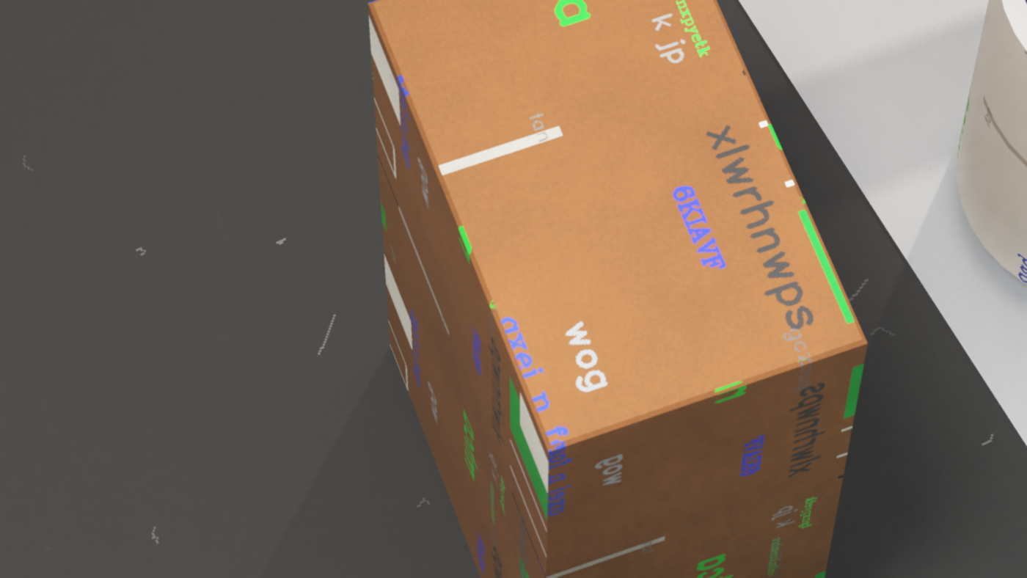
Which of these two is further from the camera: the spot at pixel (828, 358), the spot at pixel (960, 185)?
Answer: The spot at pixel (960, 185).
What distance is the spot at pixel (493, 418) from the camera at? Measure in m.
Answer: 0.846 meters.
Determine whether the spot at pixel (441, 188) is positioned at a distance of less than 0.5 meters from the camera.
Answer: No.
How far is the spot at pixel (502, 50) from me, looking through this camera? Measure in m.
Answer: 0.822 meters.
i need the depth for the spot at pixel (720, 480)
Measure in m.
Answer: 0.833 meters.
